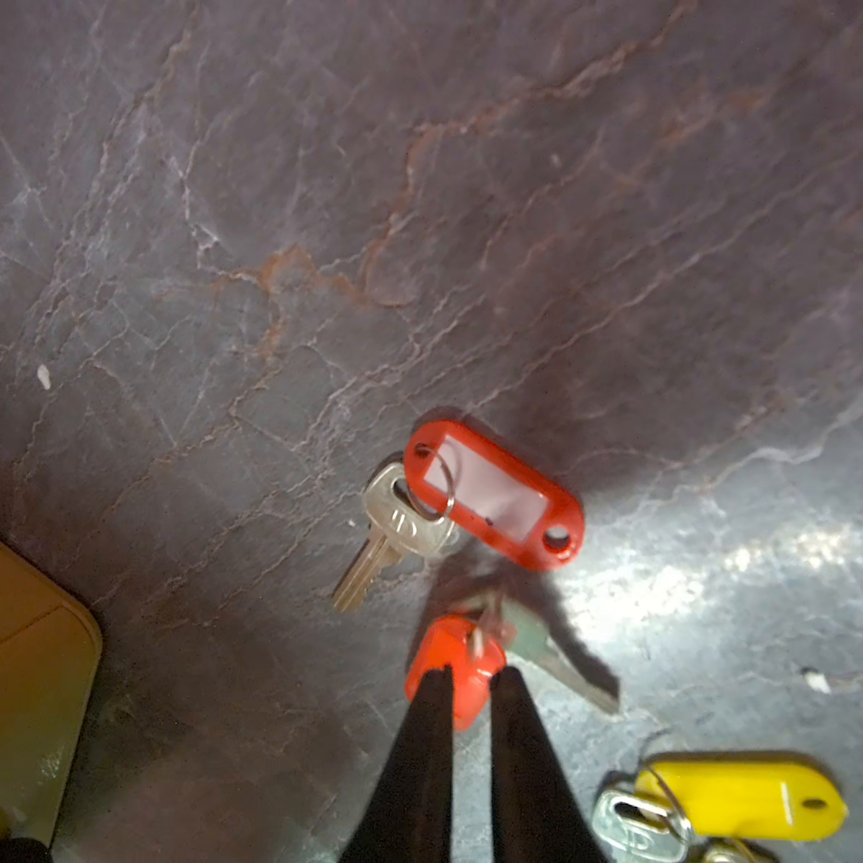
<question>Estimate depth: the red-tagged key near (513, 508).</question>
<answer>4.8 inches.</answer>
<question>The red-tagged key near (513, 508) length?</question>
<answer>1.9 inches.</answer>
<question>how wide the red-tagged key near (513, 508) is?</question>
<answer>0.9 inches.</answer>
